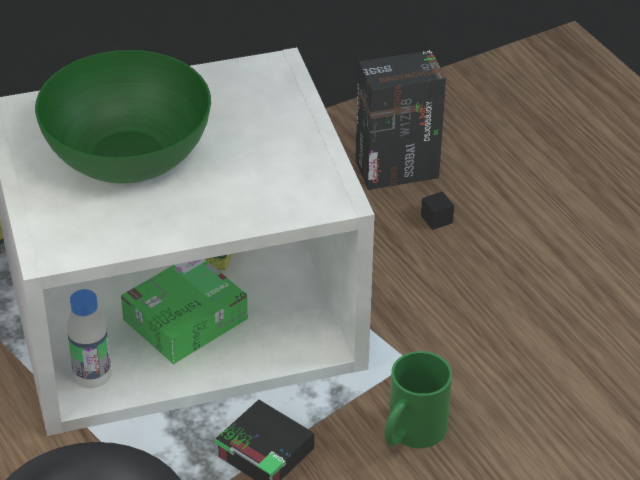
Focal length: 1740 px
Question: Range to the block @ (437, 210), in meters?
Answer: approx. 2.22 meters

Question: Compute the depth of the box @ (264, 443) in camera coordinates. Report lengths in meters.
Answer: approx. 1.93 meters

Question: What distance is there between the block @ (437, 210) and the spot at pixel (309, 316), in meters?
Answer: approx. 0.24 meters

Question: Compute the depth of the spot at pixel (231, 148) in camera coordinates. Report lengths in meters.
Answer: approx. 1.97 meters

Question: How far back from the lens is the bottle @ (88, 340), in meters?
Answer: approx. 1.95 meters

